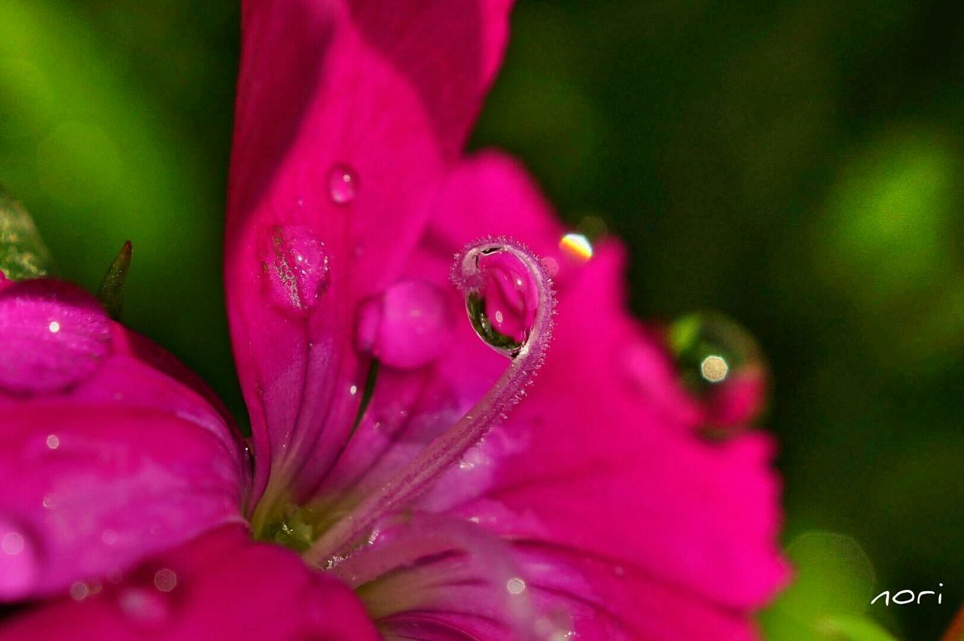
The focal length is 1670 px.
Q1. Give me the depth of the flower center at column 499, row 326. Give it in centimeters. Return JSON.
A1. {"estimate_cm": 3.1}

